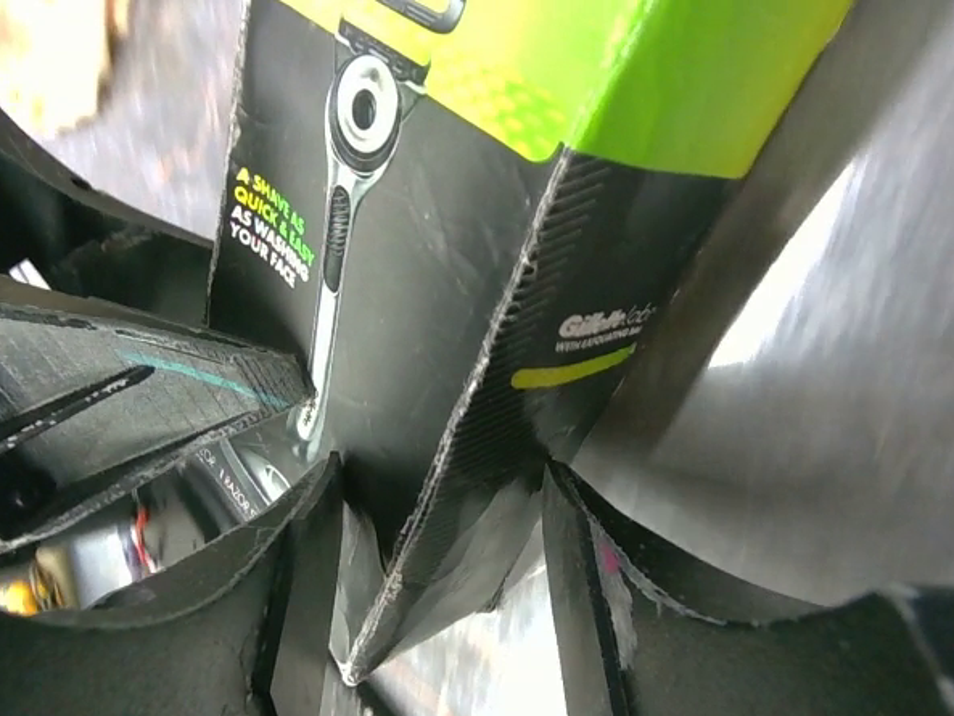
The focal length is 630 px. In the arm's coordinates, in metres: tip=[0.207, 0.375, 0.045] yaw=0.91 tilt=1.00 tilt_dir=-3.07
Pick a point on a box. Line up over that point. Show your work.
Box: at (477, 189)
Spot straight below the gripper: (443, 475)
Error right in the picture: about 0.034 m
Error up in the picture: about 0.061 m
Picture right, in the arm's axes = (cos(yaw), sin(yaw)) = (cos(0.91), sin(0.91)) = (0.614, 0.790)
Picture up, in the arm's axes = (-sin(yaw), cos(yaw)) = (-0.790, 0.614)
Move = error right * picture right + error up * picture up = 0.034 * (0.614, 0.790) + 0.061 * (-0.790, 0.614) = (-0.027, 0.064) m
Target = tip + move = (0.207, 0.375) + (-0.027, 0.064) = (0.180, 0.439) m
Length of the move = sqrt((-0.027)^2 + 0.064^2) = 0.069 m
Lined up already (within 0.02 m)? 0.069 >= 0.02, so no
